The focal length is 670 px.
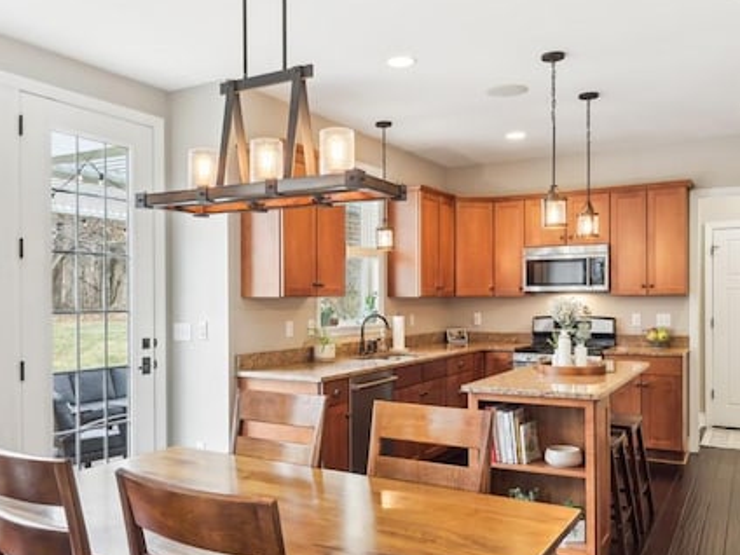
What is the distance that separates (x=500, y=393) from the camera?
331 cm

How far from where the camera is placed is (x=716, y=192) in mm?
5728

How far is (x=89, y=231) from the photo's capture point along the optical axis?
12.6ft

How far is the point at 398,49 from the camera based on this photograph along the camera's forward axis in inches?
145

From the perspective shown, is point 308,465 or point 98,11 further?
point 98,11

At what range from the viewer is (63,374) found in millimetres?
3667

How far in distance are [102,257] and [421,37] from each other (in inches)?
85.6

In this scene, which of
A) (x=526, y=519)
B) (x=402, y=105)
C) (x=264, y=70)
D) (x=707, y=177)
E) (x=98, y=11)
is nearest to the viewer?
(x=526, y=519)

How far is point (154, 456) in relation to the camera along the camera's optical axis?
247cm

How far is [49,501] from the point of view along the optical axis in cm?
151

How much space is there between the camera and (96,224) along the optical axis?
3.87 m

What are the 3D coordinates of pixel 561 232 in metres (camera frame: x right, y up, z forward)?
(1.74, 0.40, 6.17)

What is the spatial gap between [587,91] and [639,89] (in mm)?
326

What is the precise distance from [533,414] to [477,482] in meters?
1.51

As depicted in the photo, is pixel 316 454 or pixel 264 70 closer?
pixel 316 454

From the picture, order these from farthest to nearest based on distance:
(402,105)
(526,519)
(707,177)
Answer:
(707,177), (402,105), (526,519)

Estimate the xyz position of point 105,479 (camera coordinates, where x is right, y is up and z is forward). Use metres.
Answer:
(-0.88, -0.67, 2.20)

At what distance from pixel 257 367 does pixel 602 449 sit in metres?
2.18

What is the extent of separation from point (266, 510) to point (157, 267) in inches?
131

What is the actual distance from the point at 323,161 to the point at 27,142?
7.31 feet

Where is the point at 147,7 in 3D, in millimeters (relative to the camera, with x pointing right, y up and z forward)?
(-1028, 1242, 3146)

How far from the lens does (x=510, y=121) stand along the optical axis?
521 cm
